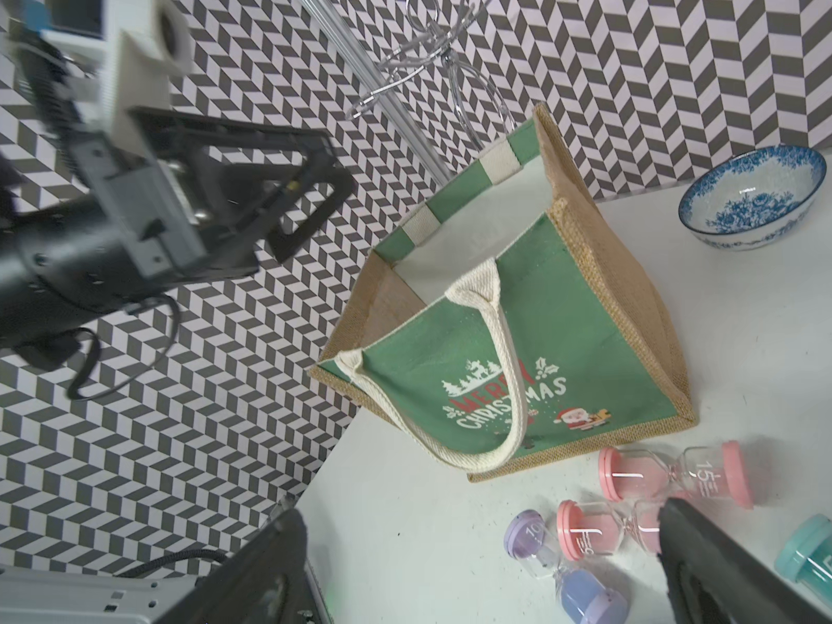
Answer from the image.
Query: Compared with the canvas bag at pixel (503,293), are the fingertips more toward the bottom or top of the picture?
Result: The fingertips are nearer the bottom of the picture than the canvas bag at pixel (503,293).
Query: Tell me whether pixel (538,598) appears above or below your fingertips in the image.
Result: In the image, pixel (538,598) is below the fingertips.
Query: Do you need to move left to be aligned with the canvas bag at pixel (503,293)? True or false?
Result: False.
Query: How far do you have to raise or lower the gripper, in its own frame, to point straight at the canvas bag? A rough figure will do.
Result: Approximately 5 mm up.
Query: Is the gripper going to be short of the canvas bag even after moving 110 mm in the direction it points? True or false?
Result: True.
